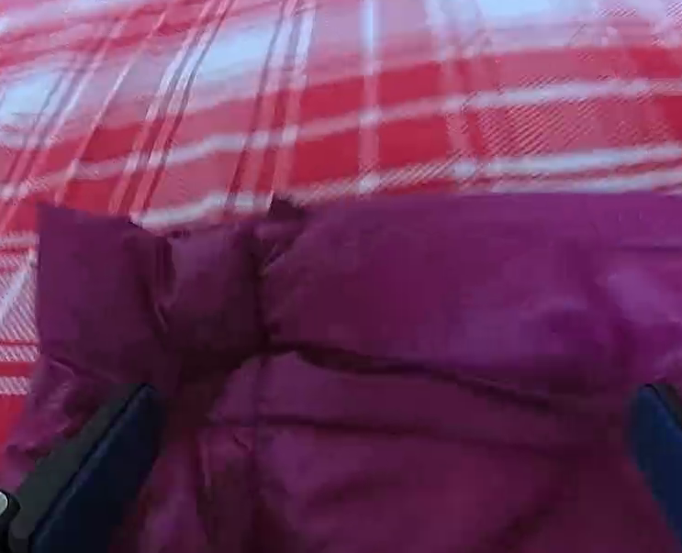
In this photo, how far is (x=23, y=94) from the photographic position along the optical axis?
0.330m

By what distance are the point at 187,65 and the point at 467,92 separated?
6.53 inches

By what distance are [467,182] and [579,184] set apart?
43 millimetres

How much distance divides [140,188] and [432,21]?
173mm

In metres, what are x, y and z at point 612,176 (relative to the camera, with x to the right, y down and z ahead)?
(0.102, -0.037, 0.194)

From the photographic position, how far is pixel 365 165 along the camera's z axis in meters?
0.221

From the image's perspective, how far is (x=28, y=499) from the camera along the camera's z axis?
2.85 inches

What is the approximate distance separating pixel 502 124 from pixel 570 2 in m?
0.117

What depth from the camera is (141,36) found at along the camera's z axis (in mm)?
345

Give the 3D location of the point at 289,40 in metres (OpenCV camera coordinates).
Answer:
(-0.030, -0.130, 0.295)

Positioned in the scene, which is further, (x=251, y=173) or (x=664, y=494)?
(x=251, y=173)

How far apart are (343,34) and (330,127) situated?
8.1 cm

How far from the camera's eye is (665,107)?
0.211 m

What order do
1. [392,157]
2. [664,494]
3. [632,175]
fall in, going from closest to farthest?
[664,494] < [632,175] < [392,157]

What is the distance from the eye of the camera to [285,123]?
25.0 centimetres

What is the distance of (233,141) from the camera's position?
0.251 meters

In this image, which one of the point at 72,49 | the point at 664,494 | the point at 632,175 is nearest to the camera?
the point at 664,494

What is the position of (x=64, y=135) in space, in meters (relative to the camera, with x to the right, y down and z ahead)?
(-0.157, -0.075, 0.285)

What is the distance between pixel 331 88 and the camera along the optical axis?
25.9 cm

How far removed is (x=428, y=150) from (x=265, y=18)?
169 mm

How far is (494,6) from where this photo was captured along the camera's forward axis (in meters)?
0.276

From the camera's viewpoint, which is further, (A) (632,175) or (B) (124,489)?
(A) (632,175)

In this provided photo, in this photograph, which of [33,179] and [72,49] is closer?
[33,179]
